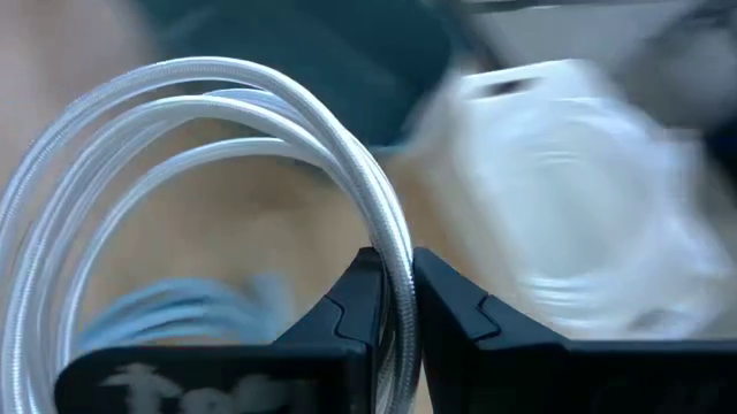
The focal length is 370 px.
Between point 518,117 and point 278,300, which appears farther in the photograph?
point 518,117

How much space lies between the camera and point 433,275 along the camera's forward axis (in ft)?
0.294

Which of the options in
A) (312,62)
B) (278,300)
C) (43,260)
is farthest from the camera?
(312,62)

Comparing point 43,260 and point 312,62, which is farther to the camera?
point 312,62

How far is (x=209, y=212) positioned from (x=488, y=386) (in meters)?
0.221

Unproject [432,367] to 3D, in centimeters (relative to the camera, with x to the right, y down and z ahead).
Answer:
(1.6, 3.8, 8.9)

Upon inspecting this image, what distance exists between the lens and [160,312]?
0.695 ft

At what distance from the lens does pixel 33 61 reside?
242 millimetres

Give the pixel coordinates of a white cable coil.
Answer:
[232, 150]

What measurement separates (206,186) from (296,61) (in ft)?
0.420

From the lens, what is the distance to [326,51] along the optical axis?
311 mm

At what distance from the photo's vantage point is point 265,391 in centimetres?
3.6

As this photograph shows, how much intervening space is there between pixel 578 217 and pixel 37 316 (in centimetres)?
31.4

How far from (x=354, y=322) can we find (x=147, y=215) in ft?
0.693

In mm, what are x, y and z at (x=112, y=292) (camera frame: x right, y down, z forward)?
(-141, 48, 208)

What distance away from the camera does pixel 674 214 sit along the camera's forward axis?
0.266 meters

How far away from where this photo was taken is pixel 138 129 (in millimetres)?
135

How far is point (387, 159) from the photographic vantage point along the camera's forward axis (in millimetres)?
305
